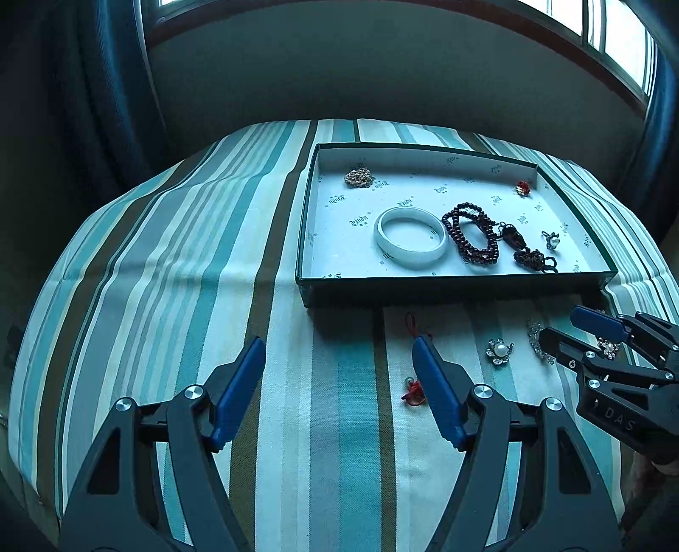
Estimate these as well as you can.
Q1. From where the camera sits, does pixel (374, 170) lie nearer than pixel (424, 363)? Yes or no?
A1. No.

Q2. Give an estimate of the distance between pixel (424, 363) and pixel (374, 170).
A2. Approximately 10.5 inches.

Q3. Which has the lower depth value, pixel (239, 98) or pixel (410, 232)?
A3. Pixel (410, 232).

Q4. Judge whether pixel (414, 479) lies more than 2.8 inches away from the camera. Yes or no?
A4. Yes.

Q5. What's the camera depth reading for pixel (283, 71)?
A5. Approximately 21.9 inches.

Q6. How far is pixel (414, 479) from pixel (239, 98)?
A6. Approximately 34.8 inches.

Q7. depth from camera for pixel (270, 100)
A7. Approximately 24.7 inches.

